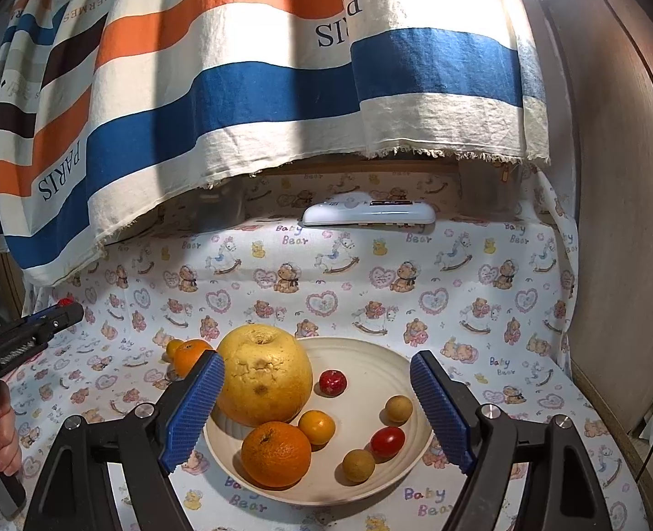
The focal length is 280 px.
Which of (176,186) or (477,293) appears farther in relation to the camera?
(477,293)

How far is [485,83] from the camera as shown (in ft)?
0.566

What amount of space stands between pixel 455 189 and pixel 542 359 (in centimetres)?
27.2

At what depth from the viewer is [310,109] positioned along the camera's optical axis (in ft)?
0.954

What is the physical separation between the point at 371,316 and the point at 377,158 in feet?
0.792

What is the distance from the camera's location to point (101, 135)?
0.616ft

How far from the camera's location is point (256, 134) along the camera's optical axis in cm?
23.1

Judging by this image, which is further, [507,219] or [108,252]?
[108,252]

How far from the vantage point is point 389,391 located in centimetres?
24.3

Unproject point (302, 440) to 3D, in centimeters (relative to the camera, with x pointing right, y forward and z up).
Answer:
(-1.6, 16.4, -11.9)

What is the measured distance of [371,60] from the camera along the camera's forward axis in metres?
0.201

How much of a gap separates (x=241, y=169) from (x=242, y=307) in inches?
6.82

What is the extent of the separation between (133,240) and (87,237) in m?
0.088

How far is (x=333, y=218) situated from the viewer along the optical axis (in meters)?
0.290

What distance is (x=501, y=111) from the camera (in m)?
0.182

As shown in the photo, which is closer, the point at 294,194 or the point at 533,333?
the point at 533,333

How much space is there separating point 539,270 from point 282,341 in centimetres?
31.4

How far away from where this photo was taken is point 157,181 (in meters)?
0.253

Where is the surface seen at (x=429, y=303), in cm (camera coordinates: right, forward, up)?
(12.1, 31.2, -4.4)

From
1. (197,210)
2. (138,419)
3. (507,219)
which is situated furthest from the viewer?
(197,210)

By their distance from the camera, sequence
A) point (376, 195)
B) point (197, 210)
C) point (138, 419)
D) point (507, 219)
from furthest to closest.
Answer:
point (376, 195) > point (197, 210) > point (507, 219) > point (138, 419)

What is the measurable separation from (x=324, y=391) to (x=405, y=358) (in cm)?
8.5

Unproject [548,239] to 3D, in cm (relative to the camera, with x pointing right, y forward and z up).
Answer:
(27.5, 26.6, 3.5)
